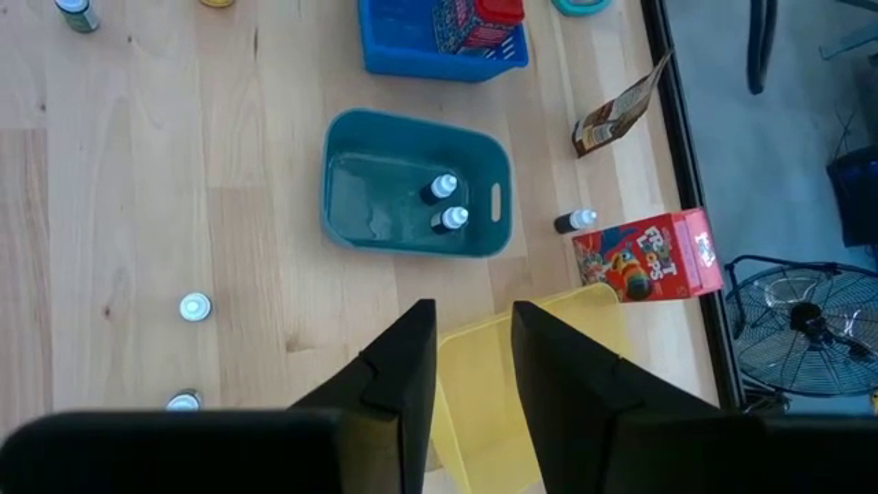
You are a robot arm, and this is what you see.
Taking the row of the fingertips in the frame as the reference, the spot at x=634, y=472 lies below it.
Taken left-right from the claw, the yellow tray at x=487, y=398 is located 34 mm to the right.
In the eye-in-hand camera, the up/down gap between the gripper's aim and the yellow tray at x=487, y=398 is 216 mm down.
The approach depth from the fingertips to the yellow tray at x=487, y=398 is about 232 mm.
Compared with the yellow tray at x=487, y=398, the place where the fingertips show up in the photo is higher.
